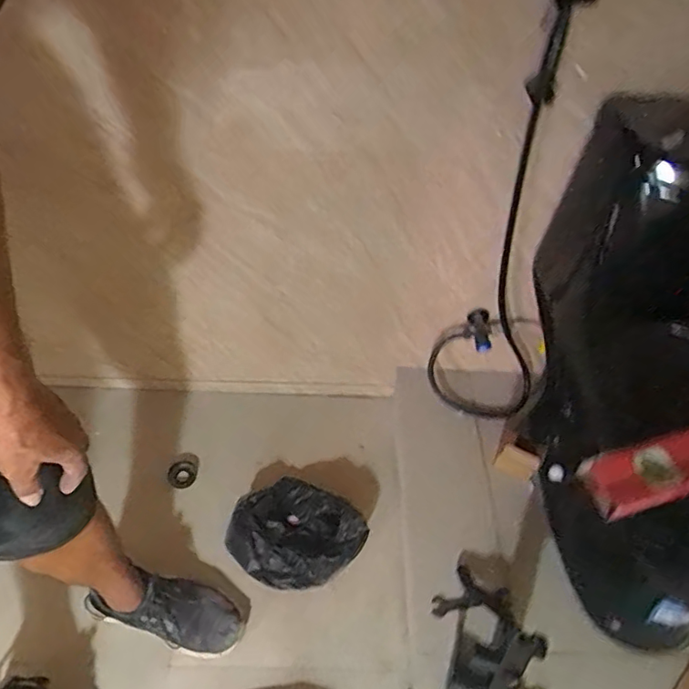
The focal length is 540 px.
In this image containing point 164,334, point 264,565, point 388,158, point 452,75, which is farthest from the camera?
point 164,334

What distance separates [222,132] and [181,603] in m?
0.830

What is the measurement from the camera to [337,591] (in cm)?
104.0

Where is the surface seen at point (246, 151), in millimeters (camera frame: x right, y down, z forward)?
(-172, -338, 951)

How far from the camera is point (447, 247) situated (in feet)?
3.486

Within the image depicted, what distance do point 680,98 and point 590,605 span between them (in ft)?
2.628

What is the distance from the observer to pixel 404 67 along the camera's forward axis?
0.792 metres

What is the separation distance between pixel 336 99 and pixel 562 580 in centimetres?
91.0

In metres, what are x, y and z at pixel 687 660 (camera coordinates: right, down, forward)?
(0.523, 0.481, 0.826)

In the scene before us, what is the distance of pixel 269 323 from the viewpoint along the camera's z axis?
1.194 metres

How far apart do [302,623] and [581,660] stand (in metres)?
0.485

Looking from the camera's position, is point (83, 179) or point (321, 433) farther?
point (321, 433)

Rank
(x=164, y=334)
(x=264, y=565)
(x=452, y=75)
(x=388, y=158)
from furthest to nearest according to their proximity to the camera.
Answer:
(x=164, y=334), (x=264, y=565), (x=388, y=158), (x=452, y=75)

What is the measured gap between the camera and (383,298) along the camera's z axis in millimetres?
1177

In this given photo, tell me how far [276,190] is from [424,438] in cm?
64.2

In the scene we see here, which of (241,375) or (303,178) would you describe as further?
(241,375)

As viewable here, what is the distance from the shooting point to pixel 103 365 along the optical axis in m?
1.243

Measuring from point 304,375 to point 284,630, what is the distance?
1.765 ft

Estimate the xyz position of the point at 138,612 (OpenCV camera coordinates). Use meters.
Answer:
(-0.355, 0.461, 0.931)

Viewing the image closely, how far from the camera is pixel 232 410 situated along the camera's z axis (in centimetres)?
134.4

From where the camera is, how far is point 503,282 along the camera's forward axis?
111.0 cm

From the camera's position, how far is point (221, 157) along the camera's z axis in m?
0.954

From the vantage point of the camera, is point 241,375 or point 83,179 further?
point 241,375
